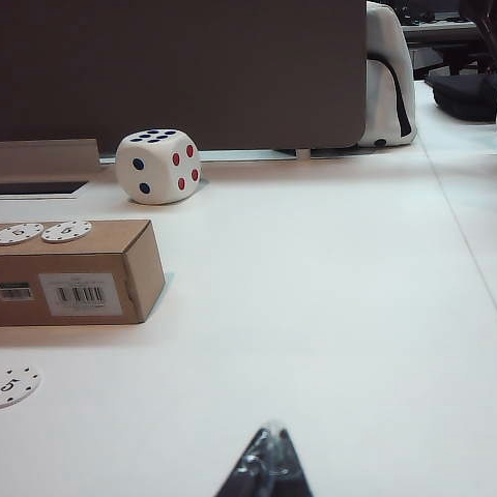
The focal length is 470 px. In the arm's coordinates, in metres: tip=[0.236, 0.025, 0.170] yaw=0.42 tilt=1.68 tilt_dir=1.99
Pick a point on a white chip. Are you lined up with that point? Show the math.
White chip: pixel (8, 386)
Where the gripper would land if lowered straight down: below the image
Offset right in the image ≈ -0.217 m
Offset up in the image ≈ 0.181 m
Image right, in the arm's axes = (cos(yaw), sin(yaw)) = (cos(0.42), sin(0.42)) = (0.913, 0.408)
Image up, in the arm's axes = (-sin(yaw), cos(yaw)) = (-0.408, 0.913)
Move = offset right · image right + offset up · image up = -0.217 · (0.913, 0.408) + 0.181 · (-0.408, 0.913) = (-0.272, 0.077) m
Target = tip + move = (0.236, 0.025) + (-0.272, 0.077) = (-0.036, 0.102) m
Distance to move = √((-0.272)² + 0.077²) = 0.283 m
Lined up (within 0.02 m)? 0.283 ≥ 0.02, so no
